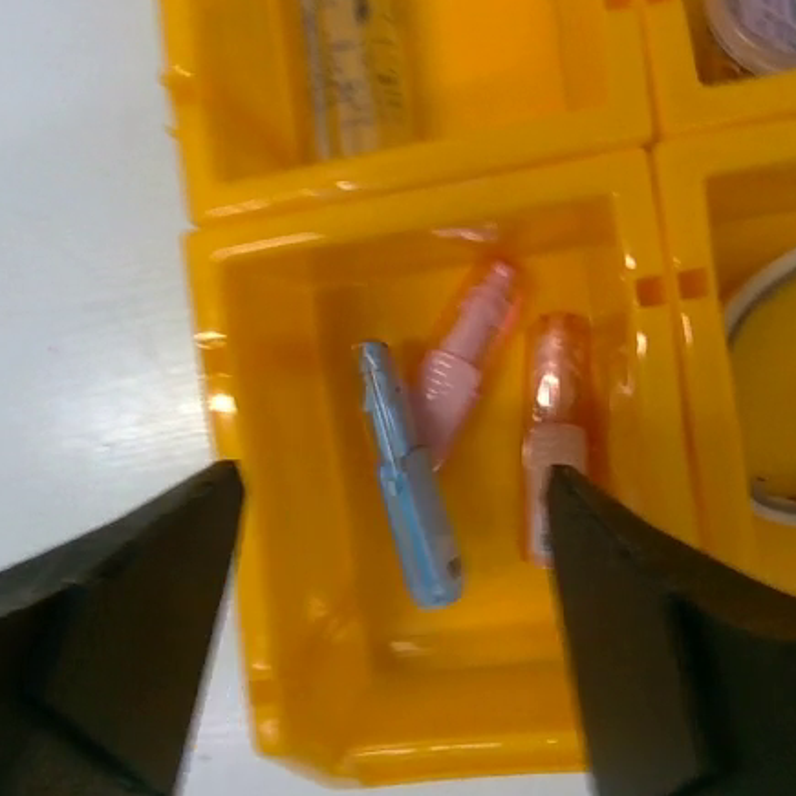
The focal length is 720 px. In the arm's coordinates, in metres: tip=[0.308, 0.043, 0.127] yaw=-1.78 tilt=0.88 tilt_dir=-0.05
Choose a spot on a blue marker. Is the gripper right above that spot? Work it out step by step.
Blue marker: pixel (416, 513)
Where the gripper would land: (456, 444)
Gap right in the image: about -0.010 m
Gap up in the image: about -0.021 m
Image right, in the arm's axes = (cos(yaw), sin(yaw)) = (cos(-1.78), sin(-1.78)) = (-0.208, -0.978)
Image up, in the arm's axes = (-sin(yaw), cos(yaw)) = (0.978, -0.208)
Move = gap right * image right + gap up * image up = -0.010 * (-0.208, -0.978) + (-0.021) * (0.978, -0.208) = (-0.018, 0.014) m
New position = tip + move = (0.308, 0.043) + (-0.018, 0.014) = (0.290, 0.057) m
Length of the move = sqrt((-0.018)^2 + 0.014^2) = 0.023 m
Lined up (within 0.02 m)? 0.023 >= 0.02, so no
